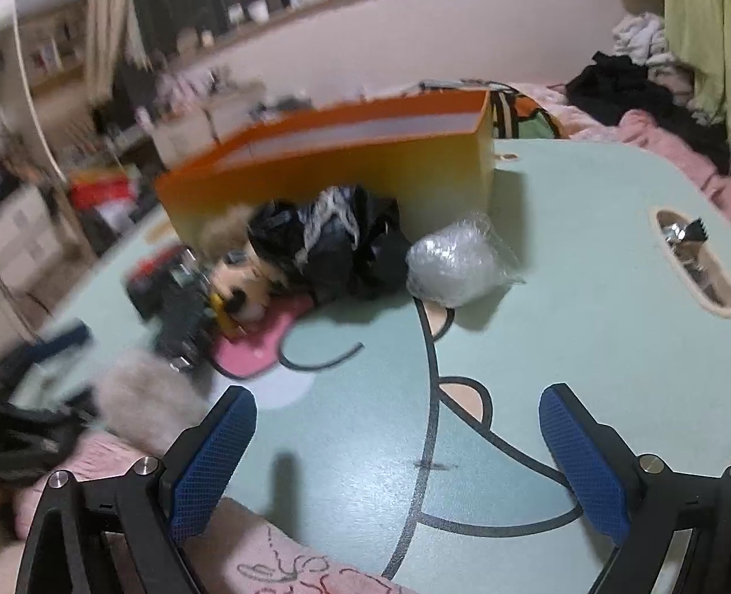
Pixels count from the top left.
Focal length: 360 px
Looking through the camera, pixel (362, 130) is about 272 mm away.
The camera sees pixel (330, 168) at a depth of 169 mm.
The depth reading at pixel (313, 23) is 1190 mm.
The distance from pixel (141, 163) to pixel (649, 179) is 2018 mm.
